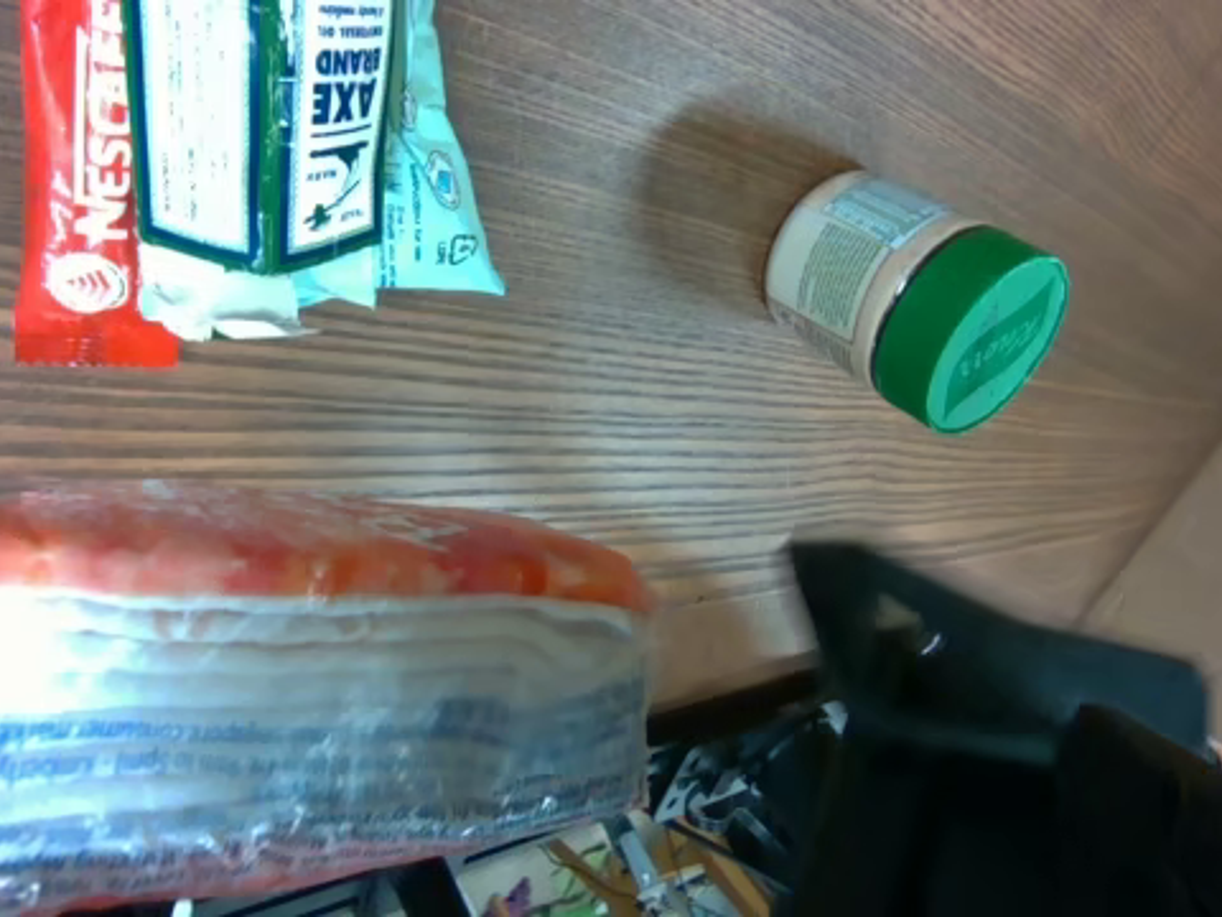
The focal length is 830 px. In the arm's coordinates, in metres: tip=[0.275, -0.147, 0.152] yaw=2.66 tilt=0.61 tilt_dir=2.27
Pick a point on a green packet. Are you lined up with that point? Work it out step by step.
Green packet: at (301, 164)
Spot straight below the gripper: (304, 288)
Offset right in the image ≈ -0.001 m
Offset up in the image ≈ 0.038 m
Image right, in the arm's axes = (cos(yaw), sin(yaw)) = (cos(2.66), sin(2.66)) = (-0.886, 0.463)
Image up, in the arm's axes = (-sin(yaw), cos(yaw)) = (-0.463, -0.886)
Move = offset right × image right + offset up × image up = -0.001 × (-0.886, 0.463) + 0.038 × (-0.463, -0.886) = (-0.017, -0.034) m
New position = tip + move = (0.275, -0.147) + (-0.017, -0.034) = (0.258, -0.181) m
Length of the move = √((-0.017)² + (-0.034)²) = 0.038 m
Lined up (within 0.02 m)? 0.038 ≥ 0.02, so no
